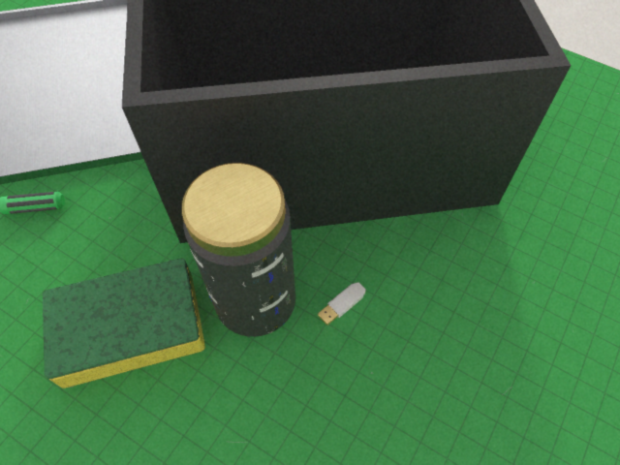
Operator: Can you tell if the spot at 391,89 is closer to the camera than the sponge at 120,323?
A) No
B) Yes
Robot: B)
Operator: Looking at this photo, what's the depth of the spot at 177,185?
A) 16.3 inches
B) 31.0 inches
C) 8.6 inches
D) 4.5 inches
Robot: A)
Operator: How far apart are the spot at 391,89 and the spot at 385,173 in real space, point to point?
A) 1.3 inches
B) 0.8 inches
C) 3.7 inches
D) 2.2 inches
Robot: C)
Operator: camera distance: the tray at 32,96 less than the screwdriver at 23,203?
A) No
B) Yes
Robot: A)
Operator: Is it the jar at 242,246 or the spot at 385,173 that's closer to the camera?
A) the spot at 385,173
B) the jar at 242,246
Robot: B)
